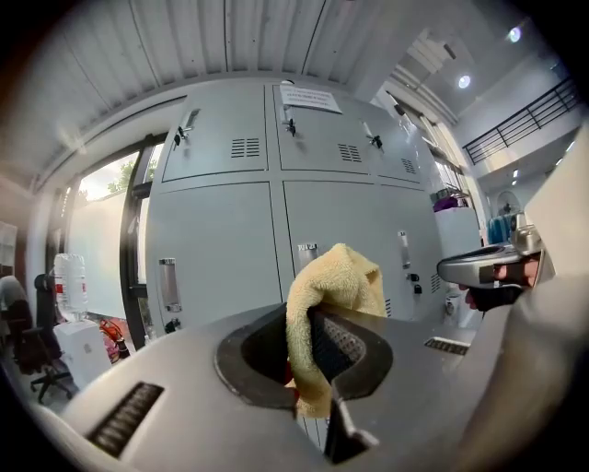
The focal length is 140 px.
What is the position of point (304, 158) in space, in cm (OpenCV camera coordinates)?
(1.9, -19.5, 32.2)

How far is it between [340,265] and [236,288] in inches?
8.68

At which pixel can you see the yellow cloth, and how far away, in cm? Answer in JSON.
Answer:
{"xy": [336, 283], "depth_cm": 8.8}

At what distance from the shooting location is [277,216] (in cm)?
28.2

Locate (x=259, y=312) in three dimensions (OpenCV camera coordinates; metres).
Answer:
(-0.024, 0.049, 0.081)

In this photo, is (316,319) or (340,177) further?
(340,177)

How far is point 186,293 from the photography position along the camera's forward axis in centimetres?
21.7

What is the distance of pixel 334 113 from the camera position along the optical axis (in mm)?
388

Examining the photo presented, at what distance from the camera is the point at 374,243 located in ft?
1.05

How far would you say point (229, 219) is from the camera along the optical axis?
0.852 ft

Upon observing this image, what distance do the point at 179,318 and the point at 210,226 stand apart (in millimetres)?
199

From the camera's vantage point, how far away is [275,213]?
282 mm

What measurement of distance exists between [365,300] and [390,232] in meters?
0.32

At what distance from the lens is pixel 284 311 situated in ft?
0.27

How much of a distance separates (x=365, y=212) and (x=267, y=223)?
24.5cm

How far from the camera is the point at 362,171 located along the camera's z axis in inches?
14.05

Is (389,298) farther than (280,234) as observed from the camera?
Yes

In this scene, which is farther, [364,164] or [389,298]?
[364,164]
